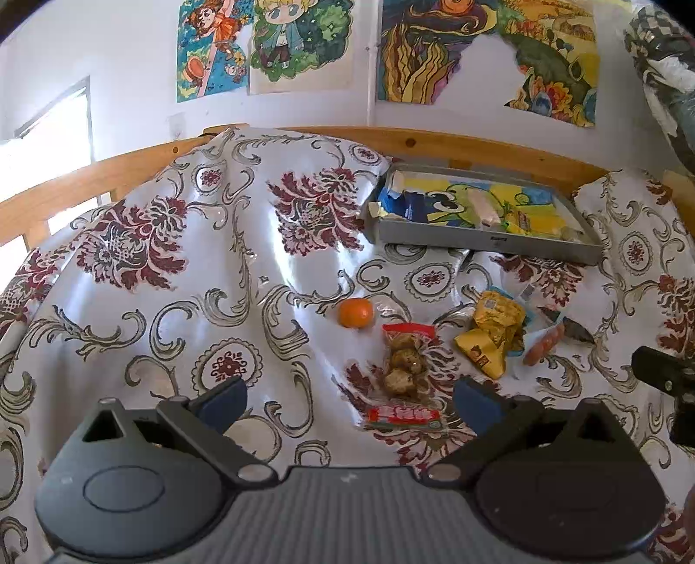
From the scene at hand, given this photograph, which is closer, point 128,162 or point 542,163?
point 128,162

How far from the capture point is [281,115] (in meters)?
0.672

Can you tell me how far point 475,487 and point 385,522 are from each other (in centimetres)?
2.0

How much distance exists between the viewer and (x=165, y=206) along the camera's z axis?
1.222ft

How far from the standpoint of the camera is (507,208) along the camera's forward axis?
1.531ft

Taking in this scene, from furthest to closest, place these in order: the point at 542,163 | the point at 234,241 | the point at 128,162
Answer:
the point at 542,163 > the point at 128,162 > the point at 234,241

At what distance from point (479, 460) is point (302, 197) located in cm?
45.0

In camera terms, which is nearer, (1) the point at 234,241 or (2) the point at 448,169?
(1) the point at 234,241

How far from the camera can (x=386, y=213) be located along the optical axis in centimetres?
46.1

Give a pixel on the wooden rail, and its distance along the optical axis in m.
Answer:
(435,143), 0.586 m

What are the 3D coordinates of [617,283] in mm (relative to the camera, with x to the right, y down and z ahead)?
(383, -26, 344)

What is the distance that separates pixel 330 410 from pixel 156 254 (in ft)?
0.893

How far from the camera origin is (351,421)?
23.9 centimetres

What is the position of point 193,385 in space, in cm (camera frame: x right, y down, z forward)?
(-13.6, 7.2, 24.9)

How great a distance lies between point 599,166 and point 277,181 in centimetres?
73.7

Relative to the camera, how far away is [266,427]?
0.228 meters

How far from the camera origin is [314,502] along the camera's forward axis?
0.169ft

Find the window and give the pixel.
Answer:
(48,130)

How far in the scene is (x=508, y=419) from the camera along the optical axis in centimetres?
7.9

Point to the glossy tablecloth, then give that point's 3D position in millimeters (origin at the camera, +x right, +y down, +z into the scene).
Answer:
(261, 260), at (-100, -46, 349)
